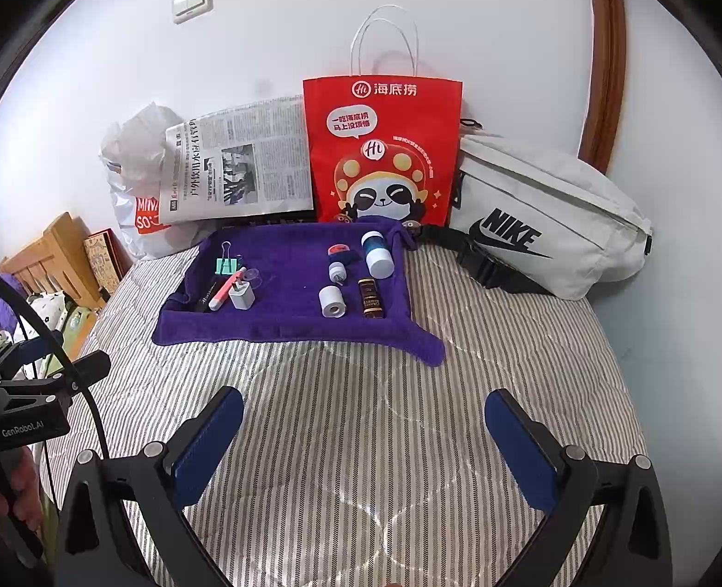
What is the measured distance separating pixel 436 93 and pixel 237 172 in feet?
1.11

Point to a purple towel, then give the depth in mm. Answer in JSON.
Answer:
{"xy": [289, 253], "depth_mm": 458}

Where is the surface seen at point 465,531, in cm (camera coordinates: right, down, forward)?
(9.2, 20.9, 17.3)

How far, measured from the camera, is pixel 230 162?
16.08 inches

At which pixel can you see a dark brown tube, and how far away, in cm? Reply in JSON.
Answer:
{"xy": [371, 299], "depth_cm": 36.4}

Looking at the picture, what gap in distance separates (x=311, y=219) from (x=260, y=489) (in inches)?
17.33

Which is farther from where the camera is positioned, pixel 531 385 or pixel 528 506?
pixel 531 385

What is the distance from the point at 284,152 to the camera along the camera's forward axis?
400 millimetres

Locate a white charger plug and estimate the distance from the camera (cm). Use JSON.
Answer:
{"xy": [242, 296], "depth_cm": 35.7}

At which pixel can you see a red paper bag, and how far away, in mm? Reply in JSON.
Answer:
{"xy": [382, 151], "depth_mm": 394}

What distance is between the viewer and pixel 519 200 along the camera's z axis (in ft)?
1.15

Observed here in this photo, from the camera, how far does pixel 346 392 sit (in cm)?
28.9

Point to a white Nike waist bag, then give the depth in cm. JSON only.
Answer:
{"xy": [543, 220], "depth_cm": 33.1}

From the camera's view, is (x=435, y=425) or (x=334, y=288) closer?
(x=435, y=425)

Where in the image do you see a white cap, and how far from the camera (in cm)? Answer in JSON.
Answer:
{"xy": [332, 302], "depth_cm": 33.9}

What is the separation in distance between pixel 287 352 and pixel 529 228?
0.37 m

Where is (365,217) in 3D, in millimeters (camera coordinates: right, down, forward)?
(7, -126, 458)

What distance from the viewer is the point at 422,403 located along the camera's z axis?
10.76 inches

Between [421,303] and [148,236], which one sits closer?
[421,303]

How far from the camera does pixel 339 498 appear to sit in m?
0.21

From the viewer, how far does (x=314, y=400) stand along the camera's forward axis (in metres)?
0.28

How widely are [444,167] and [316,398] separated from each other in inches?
14.64

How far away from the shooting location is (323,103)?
346mm
